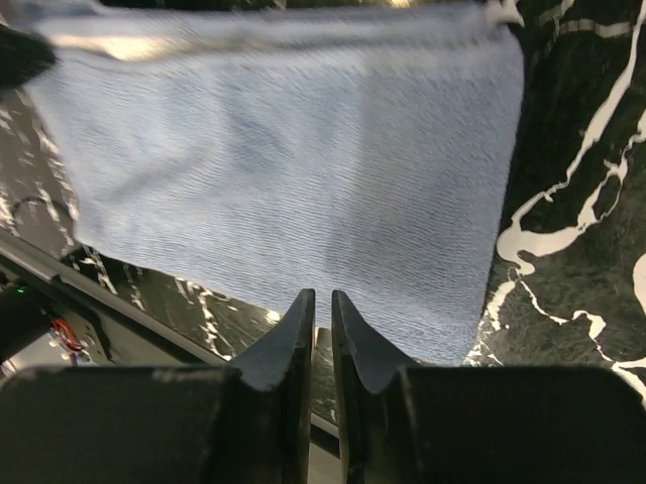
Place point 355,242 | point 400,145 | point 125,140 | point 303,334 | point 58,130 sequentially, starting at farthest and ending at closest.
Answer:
point 58,130
point 125,140
point 355,242
point 400,145
point 303,334

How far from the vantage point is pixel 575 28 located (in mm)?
99

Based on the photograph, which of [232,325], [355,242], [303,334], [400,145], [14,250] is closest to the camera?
[303,334]

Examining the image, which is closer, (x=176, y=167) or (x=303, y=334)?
(x=303, y=334)

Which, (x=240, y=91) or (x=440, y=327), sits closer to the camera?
(x=240, y=91)

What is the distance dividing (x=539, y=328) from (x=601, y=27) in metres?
0.10

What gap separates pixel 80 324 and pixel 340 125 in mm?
388

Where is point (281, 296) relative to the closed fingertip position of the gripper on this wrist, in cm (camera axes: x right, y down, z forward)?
(-2.1, 0.5, 4.4)

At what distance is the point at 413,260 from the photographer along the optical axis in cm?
15.6

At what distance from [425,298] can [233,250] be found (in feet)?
0.30

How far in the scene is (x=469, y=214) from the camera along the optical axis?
134 millimetres

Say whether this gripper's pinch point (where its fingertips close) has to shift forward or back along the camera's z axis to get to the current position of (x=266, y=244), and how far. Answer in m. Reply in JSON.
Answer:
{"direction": "forward", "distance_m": 0.029}

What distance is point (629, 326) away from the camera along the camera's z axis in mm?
132

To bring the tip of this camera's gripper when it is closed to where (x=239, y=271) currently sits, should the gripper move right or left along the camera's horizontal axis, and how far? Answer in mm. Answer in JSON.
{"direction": "left", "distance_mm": 42}

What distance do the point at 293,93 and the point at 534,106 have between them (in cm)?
7.5

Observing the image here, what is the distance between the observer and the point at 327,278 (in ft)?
0.59

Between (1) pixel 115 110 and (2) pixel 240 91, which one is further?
(1) pixel 115 110

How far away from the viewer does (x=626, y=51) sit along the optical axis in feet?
0.32

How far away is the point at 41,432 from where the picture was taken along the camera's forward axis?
0.101 ft

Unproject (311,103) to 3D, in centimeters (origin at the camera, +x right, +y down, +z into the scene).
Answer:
(-0.5, -4.9, 13.4)

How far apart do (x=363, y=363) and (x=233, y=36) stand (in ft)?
0.38

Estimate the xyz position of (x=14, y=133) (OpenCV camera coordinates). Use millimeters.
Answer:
(-220, -80, 276)

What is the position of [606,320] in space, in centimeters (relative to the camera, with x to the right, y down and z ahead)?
(9.6, 2.5, 13.5)

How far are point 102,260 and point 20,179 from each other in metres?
0.09

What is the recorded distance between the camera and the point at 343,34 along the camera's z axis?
118 millimetres

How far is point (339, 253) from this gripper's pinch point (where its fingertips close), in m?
0.03

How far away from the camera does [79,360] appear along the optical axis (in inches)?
19.00
